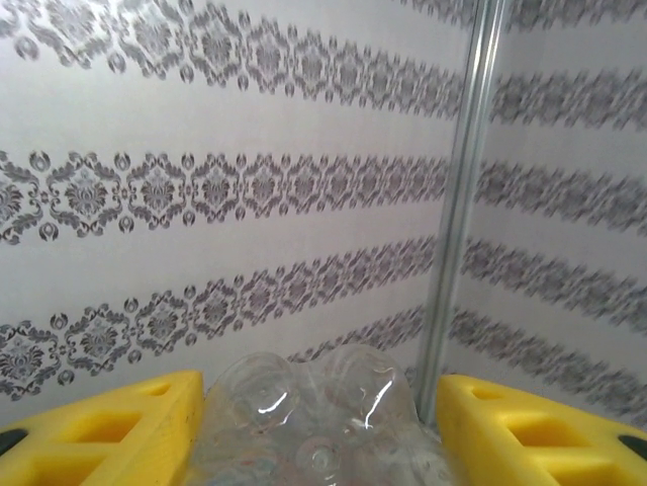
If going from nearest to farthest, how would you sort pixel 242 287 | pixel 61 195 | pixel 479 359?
pixel 61 195, pixel 242 287, pixel 479 359

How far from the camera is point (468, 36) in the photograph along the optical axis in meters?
0.62

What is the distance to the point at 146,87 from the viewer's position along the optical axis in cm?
33.7

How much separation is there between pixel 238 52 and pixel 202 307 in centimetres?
26.3

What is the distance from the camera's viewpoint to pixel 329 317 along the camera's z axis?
58.0 centimetres

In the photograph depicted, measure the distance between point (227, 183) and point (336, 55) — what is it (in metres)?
0.20

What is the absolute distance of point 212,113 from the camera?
1.258 feet

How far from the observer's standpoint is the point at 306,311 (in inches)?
21.45

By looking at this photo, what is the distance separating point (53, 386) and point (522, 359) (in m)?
0.67

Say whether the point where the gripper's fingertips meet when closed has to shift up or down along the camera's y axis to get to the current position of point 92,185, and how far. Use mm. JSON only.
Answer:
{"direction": "up", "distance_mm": 85}

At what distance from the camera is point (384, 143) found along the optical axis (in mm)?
562

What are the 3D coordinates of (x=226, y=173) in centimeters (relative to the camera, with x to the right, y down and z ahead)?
(-9.3, -7.5, 41.0)

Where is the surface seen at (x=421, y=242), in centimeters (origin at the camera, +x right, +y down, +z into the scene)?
(18.1, -0.7, 69.1)

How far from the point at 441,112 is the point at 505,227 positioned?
0.710 ft

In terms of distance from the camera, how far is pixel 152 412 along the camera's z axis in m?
0.07

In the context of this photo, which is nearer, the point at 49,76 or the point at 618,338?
the point at 49,76

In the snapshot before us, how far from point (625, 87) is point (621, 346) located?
14.02 inches

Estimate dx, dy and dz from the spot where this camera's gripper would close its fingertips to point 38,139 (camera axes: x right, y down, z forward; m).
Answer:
(-0.210, -0.115, 0.203)

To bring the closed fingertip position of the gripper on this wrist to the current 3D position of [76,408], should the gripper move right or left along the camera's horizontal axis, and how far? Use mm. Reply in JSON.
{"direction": "left", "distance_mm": 45}

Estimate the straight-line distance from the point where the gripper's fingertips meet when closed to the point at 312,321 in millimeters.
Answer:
470

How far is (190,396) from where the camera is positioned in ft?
0.28

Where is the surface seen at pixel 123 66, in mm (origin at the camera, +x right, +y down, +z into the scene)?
(-158, -147, 322)

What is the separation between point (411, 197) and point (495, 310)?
254 mm

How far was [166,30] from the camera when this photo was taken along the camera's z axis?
0.34m

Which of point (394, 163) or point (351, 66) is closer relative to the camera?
point (351, 66)

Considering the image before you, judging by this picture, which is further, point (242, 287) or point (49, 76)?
point (242, 287)

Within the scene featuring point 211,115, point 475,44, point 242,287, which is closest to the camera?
point 211,115
